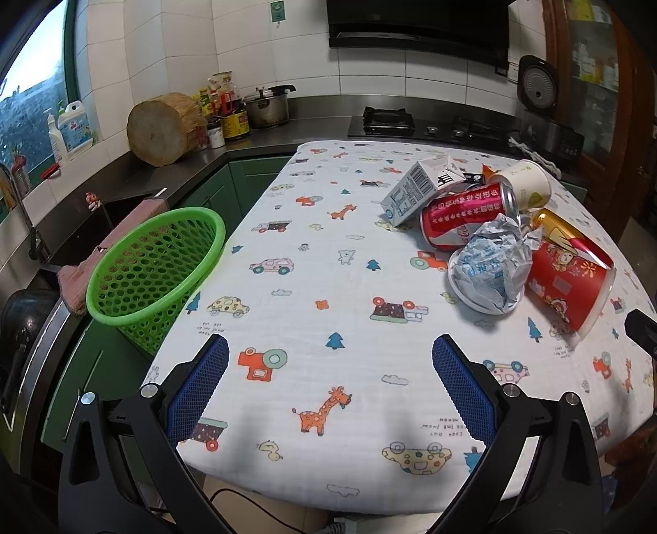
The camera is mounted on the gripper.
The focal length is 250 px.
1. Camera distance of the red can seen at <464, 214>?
23.7 cm or so.
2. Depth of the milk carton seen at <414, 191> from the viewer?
Its depth is about 27.7 cm.
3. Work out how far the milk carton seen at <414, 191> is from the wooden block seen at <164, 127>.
It's about 92.7 cm.
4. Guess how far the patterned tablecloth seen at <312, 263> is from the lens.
Roughly 29.8 cm from the viewpoint.
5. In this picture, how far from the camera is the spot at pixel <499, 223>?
It's about 19.5 cm away.
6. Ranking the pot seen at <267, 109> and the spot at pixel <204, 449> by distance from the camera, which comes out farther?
Looks like the pot seen at <267, 109>.
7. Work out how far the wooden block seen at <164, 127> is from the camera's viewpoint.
That's 68.7 cm.
